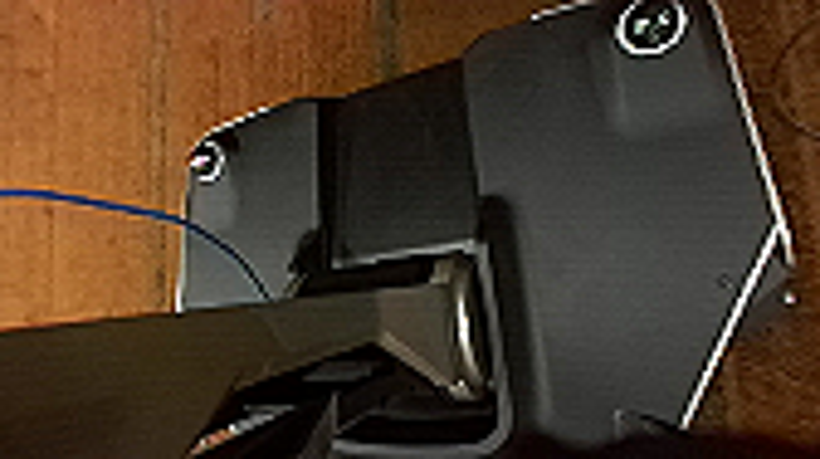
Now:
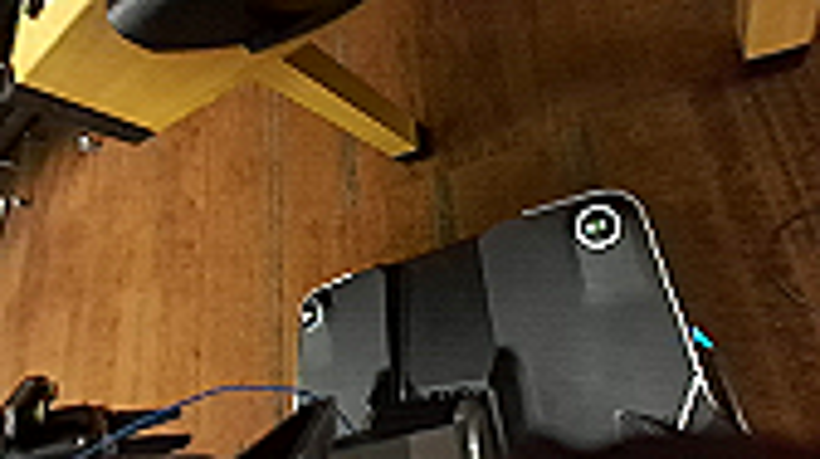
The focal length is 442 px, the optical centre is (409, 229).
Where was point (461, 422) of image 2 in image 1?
[439, 285]
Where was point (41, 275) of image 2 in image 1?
out of view
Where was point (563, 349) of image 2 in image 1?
[583, 194]
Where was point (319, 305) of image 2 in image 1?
[218, 149]
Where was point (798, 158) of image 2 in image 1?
out of view
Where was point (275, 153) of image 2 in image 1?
out of view
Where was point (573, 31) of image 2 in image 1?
out of view
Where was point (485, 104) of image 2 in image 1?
out of view
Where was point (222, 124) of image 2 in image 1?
out of view
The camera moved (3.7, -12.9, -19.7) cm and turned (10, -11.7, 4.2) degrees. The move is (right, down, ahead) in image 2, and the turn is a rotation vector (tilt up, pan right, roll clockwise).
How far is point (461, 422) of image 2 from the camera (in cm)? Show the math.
Match in image 1: (439, 285)
Lens distortion: small
Without the rotation = (439, 285) rotated by (-10, 11.7, -4.2) degrees = (543, 364)
Disparity in x = 543 - 461 = 82 px
Pixels from centre = 543 - 409 = 134 px
Depth = (focal length × move right - pixels from centre × move ahead) / disparity = (442 × 3.7 - 134 × (-19.7)) / 82 = (1635.4 - (-2639.8)) / 82 = 4275.2 / 82 = 52.1 cm
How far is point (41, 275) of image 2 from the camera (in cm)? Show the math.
Match in image 1: out of view, so can't triangulate
Depth ≈ 248.9 cm
